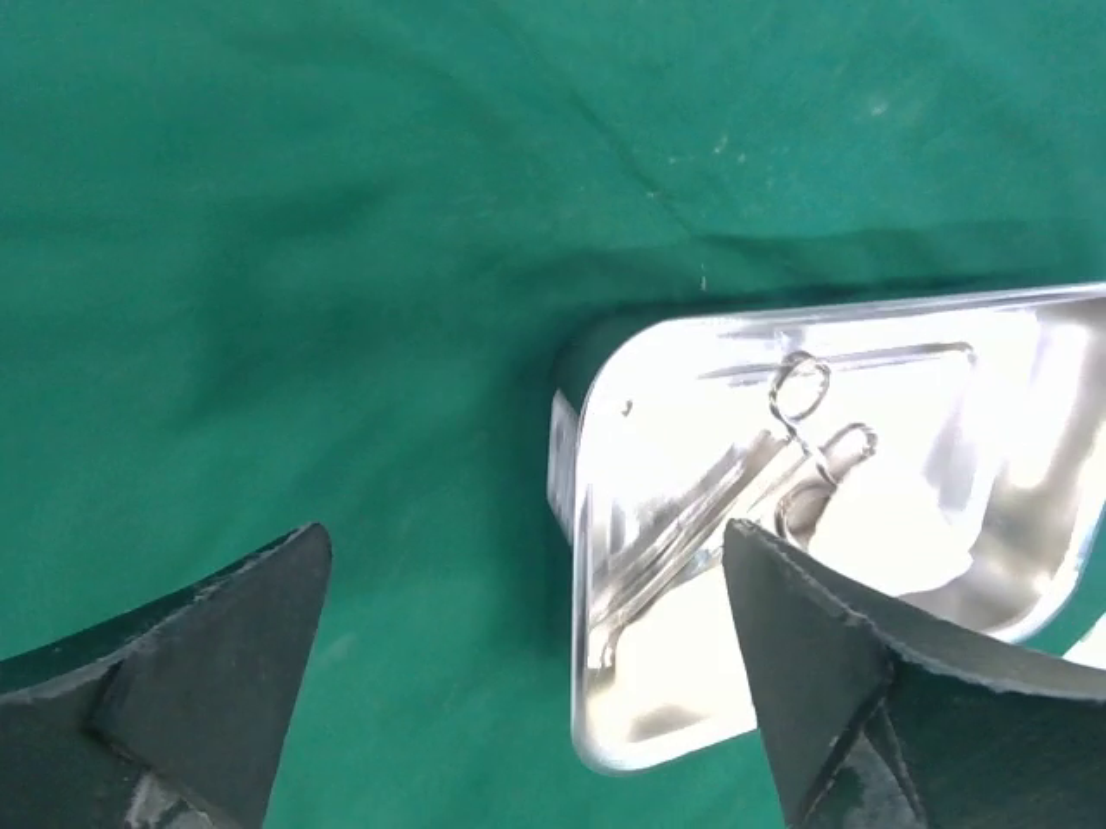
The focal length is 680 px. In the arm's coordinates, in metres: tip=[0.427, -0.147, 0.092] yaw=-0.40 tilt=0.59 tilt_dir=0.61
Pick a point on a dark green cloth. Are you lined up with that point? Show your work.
Dark green cloth: at (308, 234)
Where the gripper would land: (456, 418)
Error right in the image ≈ -0.039 m
Error up in the image ≈ 0.058 m
Image right, in the arm's axes = (cos(yaw), sin(yaw)) = (cos(-0.40), sin(-0.40)) = (0.921, -0.389)
Image up, in the arm's axes = (-sin(yaw), cos(yaw)) = (0.389, 0.921)
Move = error right × image right + error up × image up = -0.039 × (0.921, -0.389) + 0.058 × (0.389, 0.921) = (-0.013, 0.069) m
Goal = tip + move = (0.427, -0.147) + (-0.013, 0.069) = (0.414, -0.078) m
Distance to move = √((-0.013)² + 0.069²) = 0.070 m
Lined up (within 0.02 m)? 0.070 ≥ 0.02, so no
